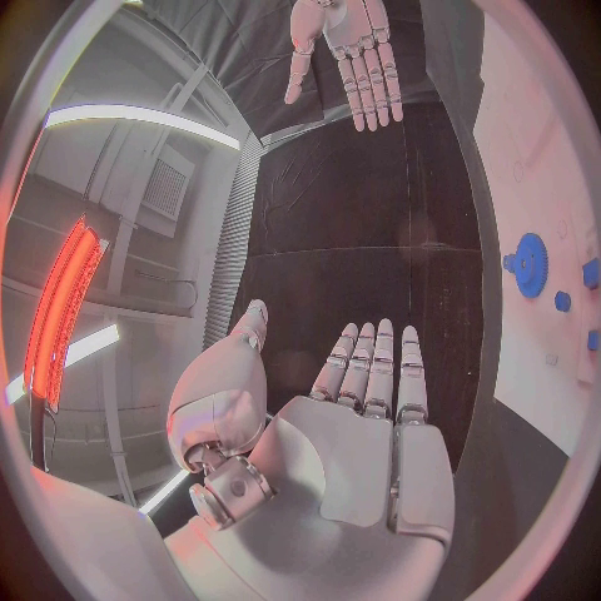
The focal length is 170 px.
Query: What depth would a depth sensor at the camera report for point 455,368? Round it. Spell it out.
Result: Forty-nine centimetres.
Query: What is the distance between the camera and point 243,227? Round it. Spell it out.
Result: One hundred twelve centimetres.
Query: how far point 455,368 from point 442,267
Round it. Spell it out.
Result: Thirty-three centimetres.
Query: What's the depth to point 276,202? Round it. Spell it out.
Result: Ninety-nine centimetres.
